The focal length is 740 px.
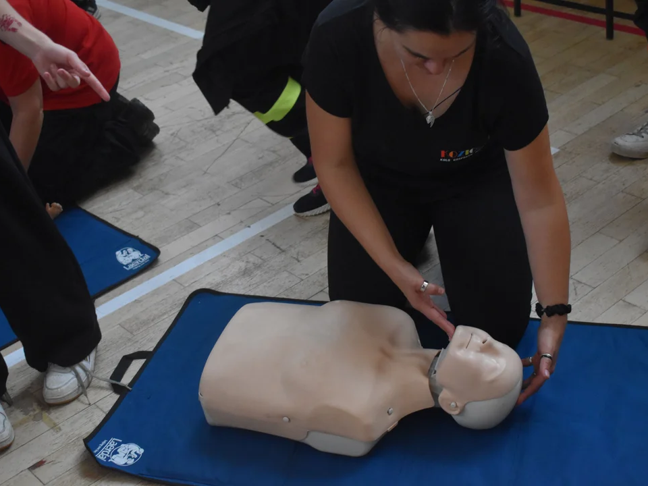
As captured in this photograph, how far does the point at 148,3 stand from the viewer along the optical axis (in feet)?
13.7

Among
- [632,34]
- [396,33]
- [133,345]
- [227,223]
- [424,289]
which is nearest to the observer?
[396,33]

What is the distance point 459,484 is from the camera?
135cm

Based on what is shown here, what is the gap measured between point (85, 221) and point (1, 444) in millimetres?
906

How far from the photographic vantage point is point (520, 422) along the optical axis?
145 cm

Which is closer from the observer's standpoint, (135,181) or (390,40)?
(390,40)

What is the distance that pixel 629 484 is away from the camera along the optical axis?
1297 millimetres

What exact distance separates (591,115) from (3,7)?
1.86 metres

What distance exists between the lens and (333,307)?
1.52m

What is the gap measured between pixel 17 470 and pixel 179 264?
73 cm

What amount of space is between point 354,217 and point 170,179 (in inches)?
48.4

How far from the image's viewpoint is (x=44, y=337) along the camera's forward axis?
164 centimetres

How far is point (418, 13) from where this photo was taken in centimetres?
104

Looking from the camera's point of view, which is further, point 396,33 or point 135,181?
point 135,181

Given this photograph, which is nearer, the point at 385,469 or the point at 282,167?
the point at 385,469

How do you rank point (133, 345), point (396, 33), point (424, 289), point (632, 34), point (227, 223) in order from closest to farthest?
point (396, 33), point (424, 289), point (133, 345), point (227, 223), point (632, 34)

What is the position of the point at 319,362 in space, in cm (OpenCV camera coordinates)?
(-1, 23, 141)

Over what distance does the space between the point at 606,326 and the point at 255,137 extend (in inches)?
58.4

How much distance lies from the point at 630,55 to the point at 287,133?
4.98 feet

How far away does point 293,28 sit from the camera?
77.8 inches

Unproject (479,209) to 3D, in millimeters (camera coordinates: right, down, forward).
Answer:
(322, -69, 1522)

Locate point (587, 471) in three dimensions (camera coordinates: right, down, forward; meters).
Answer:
(0.48, 0.42, 1.33)

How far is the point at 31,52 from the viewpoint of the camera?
147cm
